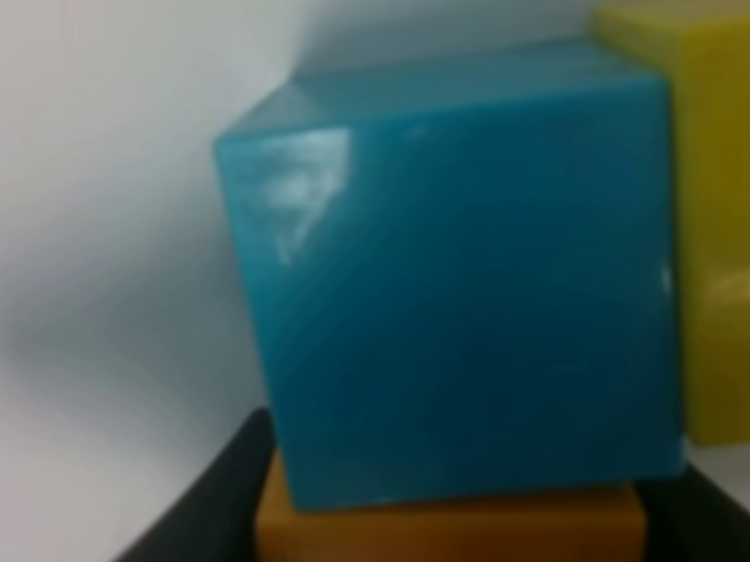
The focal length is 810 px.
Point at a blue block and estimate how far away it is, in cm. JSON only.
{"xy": [451, 222], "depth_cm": 7.4}
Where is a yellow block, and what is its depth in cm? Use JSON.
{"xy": [746, 54], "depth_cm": 6.9}
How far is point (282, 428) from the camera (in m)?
0.082
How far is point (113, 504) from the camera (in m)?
0.108
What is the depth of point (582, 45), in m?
0.100
